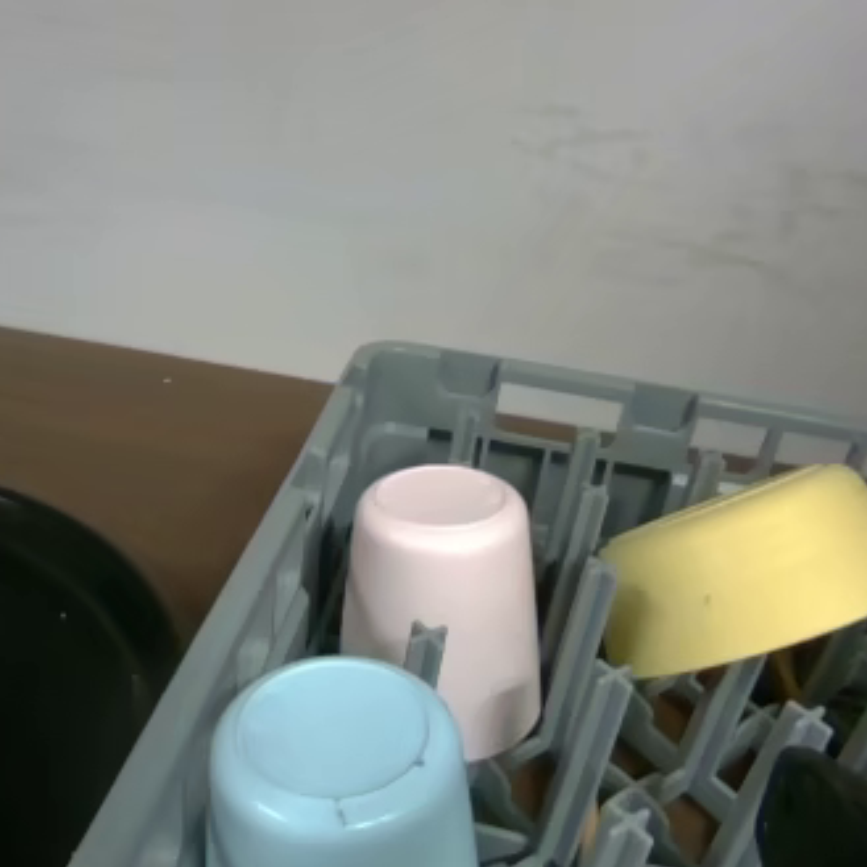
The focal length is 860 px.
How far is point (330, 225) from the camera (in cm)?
59.4
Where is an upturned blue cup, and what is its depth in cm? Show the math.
Position in the image: (343, 794)
Edge pixels: (209, 802), (470, 802)
Size in the image = 470 - 209 = 261 px
Physical size ≈ 5.7 cm
Distance = focal length · physical size / size in the image = 860 · 5.7 / 261 = 18.8 cm
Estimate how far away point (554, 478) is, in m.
0.44
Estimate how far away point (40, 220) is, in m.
0.64
